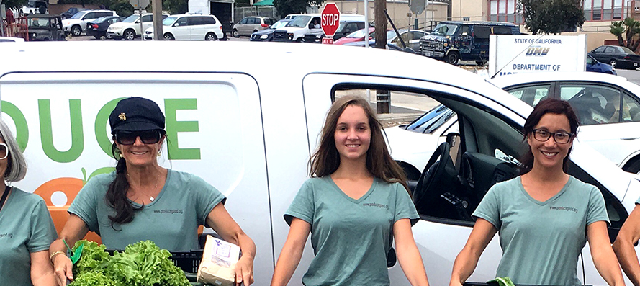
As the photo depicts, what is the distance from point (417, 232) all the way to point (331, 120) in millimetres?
721

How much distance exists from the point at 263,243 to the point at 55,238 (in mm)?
858

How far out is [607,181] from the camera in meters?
4.45

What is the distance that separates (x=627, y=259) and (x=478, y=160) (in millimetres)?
1514

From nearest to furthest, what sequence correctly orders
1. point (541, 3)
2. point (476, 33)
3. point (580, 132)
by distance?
point (580, 132) < point (476, 33) < point (541, 3)

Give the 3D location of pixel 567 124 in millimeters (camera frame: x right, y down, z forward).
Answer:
(956, -72, 3718)

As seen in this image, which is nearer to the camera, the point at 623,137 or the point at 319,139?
the point at 319,139

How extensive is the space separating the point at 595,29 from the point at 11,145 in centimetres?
6570

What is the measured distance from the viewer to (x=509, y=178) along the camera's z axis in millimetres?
4922

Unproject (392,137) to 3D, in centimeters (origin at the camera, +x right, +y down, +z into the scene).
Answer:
(71, -5, 951)

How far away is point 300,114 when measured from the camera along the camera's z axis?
14.2 feet

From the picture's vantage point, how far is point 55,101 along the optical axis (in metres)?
4.27

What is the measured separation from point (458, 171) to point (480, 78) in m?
0.70

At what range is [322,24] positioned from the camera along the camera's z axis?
72.8 feet

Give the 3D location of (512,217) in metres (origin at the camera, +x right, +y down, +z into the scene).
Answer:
(0.76, 0.30, 3.84)

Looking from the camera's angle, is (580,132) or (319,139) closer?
(319,139)

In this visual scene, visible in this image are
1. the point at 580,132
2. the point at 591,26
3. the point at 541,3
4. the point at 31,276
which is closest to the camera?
the point at 31,276

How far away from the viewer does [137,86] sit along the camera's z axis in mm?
4314

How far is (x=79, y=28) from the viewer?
57.0m

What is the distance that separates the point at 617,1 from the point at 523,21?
24.4 feet

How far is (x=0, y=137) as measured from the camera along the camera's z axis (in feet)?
12.5

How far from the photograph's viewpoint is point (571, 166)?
4.34 metres
